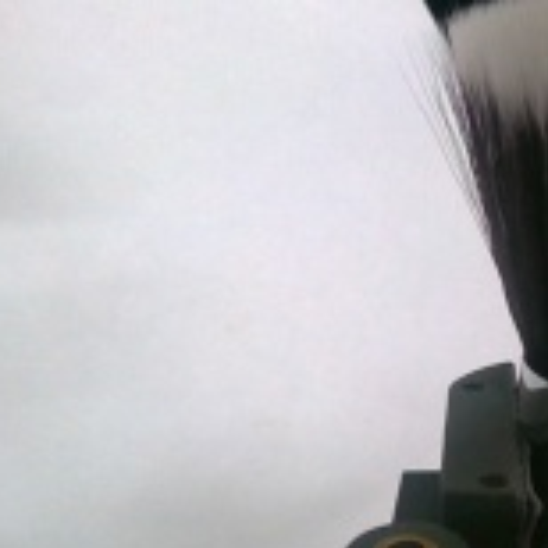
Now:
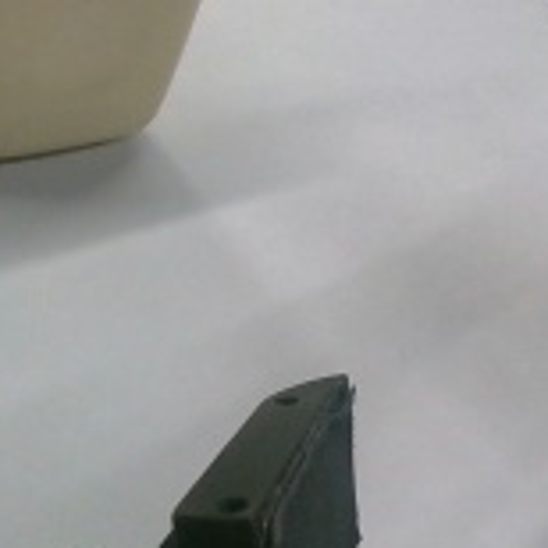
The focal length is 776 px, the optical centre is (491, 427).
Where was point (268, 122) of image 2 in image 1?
[31, 131]
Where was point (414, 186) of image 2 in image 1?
[214, 260]
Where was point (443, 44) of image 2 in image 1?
[327, 105]
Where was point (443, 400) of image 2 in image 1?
out of view
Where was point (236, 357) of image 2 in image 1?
out of view
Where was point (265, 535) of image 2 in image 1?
on the gripper
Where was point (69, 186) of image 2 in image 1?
out of view
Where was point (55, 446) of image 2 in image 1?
out of view
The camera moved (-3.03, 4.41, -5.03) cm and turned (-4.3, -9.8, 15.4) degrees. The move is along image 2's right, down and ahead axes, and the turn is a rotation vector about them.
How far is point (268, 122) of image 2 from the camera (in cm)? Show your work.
Match in image 1: (31, 131)
Lens distortion: small
With the camera's turn undone = (31, 131) rotated by (4.3, 9.8, -15.4) degrees = (122, 202)
Parallax in x = 122 - 268 = -146 px
Pixels from centre = 122 - 491 = -369 px
Depth = (focal length * move right - pixels from centre * move ahead) / parallax = (776 * (-3.03) - (-369) * (-5.03)) / (-146) = (-2351.28 - 1856.07) / (-146) = -4207.35 / (-146) = 28.8 cm
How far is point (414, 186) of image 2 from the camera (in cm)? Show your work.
Match in image 1: (214, 260)
Lens distortion: small
With the camera's turn undone = (214, 260) rotated by (4.3, 9.8, -15.4) degrees = (312, 269)
Parallax in x = 312 - 414 = -102 px
Pixels from centre = 312 - 491 = -179 px
Depth = (focal length * move right - pixels from centre * move ahead) / parallax = (776 * (-3.03) - (-179) * (-5.03)) / (-102) = (-2351.28 - 900.37) / (-102) = -3251.65 / (-102) = 31.9 cm
